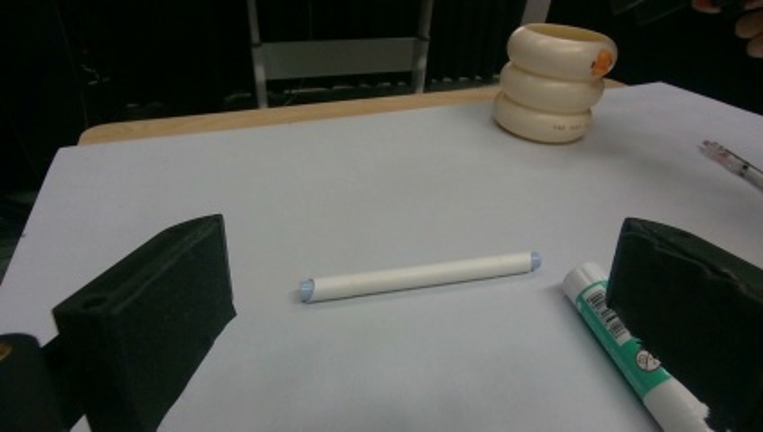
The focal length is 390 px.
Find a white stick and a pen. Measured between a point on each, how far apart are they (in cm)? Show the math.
White stick: pixel (418, 274), depth ≈ 23.0 cm
Pen: pixel (733, 162), depth ≈ 38.3 cm
Gap across the image ≈ 33.8 cm
Depth gap = 38.3 − 23.0 = 15.3 cm
Straight-line distance = √(gap across the image² + depth gap²) = √(33.8² + 15.3²) = 37.1 cm
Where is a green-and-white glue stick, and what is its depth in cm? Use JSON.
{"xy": [623, 348], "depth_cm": 18.6}
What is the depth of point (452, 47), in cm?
225.1
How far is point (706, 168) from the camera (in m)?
0.385
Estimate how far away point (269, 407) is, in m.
0.168
